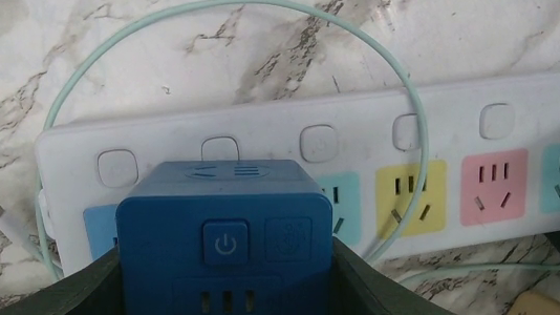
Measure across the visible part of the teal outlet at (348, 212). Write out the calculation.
Real size ≈ 3.4 cm
Edge pixels: (336, 174), (358, 243)
Size in the image = √((358 - 336)² + (243 - 174)²) = 72 px
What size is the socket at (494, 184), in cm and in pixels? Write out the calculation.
Real size ≈ 3.4 cm
Edge pixels: (494, 152), (494, 222)
Size in the image = 222 - 152 = 70 px
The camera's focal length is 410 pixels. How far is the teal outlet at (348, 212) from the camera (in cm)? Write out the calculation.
Depth = focal length · real size / size in the image = 410 · 3.4 / 72 = 19.4 cm
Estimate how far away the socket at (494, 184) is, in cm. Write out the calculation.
Depth = focal length · real size / size in the image = 410 · 3.4 / 70 = 19.9 cm
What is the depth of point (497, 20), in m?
0.210
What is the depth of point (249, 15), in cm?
19.3
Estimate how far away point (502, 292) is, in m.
0.241
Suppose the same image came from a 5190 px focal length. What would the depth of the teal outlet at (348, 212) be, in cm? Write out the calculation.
Depth = focal length · real size / size in the image = 5190 · 3.4 / 72 = 245.1 cm
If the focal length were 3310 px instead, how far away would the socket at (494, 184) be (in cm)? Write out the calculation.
Depth = focal length · real size / size in the image = 3310 · 3.4 / 70 = 160.8 cm
